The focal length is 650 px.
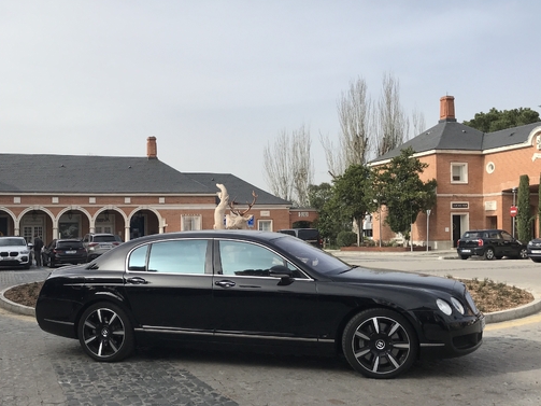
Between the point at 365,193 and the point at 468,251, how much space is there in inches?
609

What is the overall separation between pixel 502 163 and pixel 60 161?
115 ft

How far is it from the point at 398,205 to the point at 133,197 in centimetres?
2101

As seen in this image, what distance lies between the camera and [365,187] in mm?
47469

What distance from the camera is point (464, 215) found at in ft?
157

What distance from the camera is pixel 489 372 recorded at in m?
6.90

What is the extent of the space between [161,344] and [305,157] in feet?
221

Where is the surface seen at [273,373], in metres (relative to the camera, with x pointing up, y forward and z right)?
(-1.81, 6.90, 0.03)

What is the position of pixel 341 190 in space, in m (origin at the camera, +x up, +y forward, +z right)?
(0.97, 48.59, 5.34)

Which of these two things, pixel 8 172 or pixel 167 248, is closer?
pixel 167 248

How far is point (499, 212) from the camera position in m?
46.9

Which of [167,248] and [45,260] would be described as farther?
[45,260]

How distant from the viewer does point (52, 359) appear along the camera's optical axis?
781 centimetres

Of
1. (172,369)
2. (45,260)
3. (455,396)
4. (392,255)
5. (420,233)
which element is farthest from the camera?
(420,233)

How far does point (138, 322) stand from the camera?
740 cm

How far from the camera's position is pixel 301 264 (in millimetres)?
6973

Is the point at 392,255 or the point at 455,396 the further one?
the point at 392,255

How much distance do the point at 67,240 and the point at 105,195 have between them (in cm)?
2101

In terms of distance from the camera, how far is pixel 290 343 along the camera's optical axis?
6790mm

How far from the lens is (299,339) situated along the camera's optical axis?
22.2ft

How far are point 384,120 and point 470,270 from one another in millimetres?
45345

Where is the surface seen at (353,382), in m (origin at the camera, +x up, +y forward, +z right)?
(-1.79, 6.44, 0.82)

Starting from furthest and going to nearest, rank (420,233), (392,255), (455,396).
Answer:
(420,233), (392,255), (455,396)
